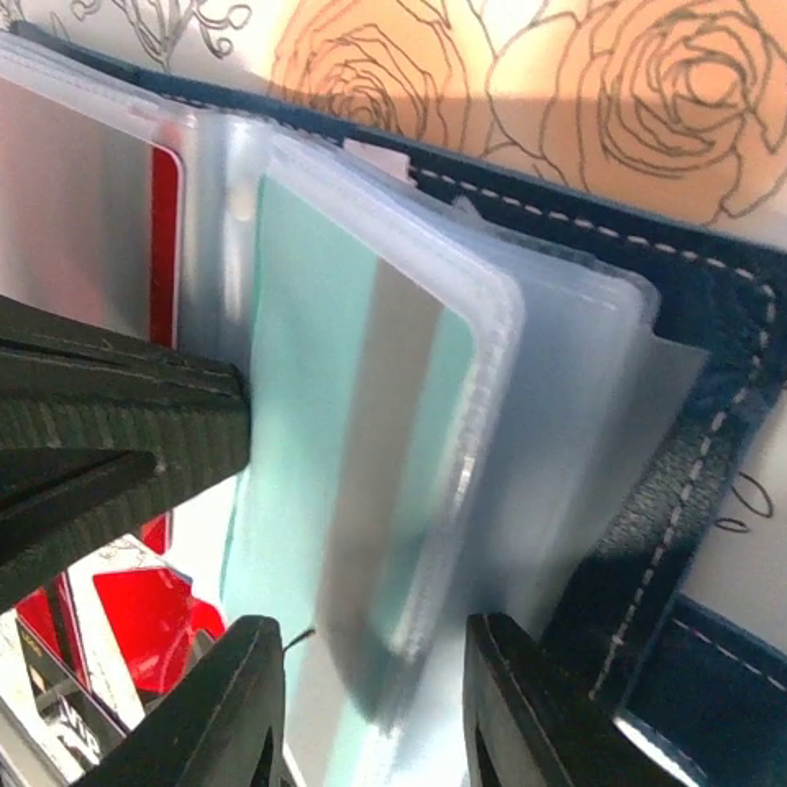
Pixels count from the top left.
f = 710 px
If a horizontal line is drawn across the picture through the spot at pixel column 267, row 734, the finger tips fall above it.
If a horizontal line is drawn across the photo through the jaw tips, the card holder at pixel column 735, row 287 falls above it.
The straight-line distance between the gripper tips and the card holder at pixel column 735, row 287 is 0.06 m.
